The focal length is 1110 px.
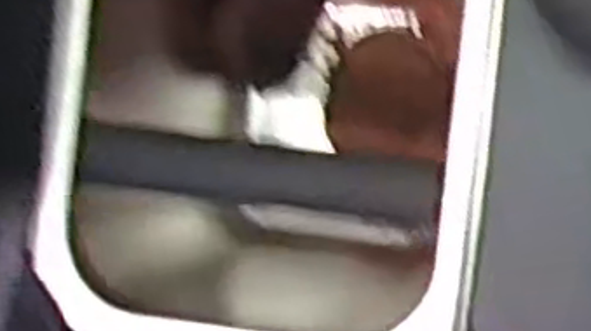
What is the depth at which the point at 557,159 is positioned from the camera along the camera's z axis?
1.229 feet

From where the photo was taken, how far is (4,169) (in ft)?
1.447

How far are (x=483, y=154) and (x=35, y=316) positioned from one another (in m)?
0.174

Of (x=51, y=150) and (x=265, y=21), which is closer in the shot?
(x=51, y=150)

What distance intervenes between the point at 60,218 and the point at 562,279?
185mm

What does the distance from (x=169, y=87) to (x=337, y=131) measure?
3.43 inches

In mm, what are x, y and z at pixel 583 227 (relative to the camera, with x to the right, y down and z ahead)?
(99, 22, 376)

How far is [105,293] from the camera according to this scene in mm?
429

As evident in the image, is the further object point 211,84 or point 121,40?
point 211,84

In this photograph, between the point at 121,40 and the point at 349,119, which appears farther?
the point at 349,119

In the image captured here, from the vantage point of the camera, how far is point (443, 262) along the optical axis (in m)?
0.382

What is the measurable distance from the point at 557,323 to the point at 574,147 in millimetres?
62

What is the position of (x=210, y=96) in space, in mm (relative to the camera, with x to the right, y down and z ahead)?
(-41, -33, 546)

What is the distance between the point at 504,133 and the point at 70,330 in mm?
175

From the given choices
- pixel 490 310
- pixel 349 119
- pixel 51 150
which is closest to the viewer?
pixel 490 310

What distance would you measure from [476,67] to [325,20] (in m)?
0.175

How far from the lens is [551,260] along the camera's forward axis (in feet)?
1.244

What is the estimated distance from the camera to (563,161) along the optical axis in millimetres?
374

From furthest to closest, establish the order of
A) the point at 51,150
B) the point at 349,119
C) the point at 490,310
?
the point at 349,119 > the point at 51,150 > the point at 490,310

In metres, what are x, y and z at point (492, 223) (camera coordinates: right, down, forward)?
(0.068, 0.020, 0.381)

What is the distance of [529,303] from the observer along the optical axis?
381 mm

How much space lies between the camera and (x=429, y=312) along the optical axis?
38.7 centimetres

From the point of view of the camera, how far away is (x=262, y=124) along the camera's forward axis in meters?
0.552
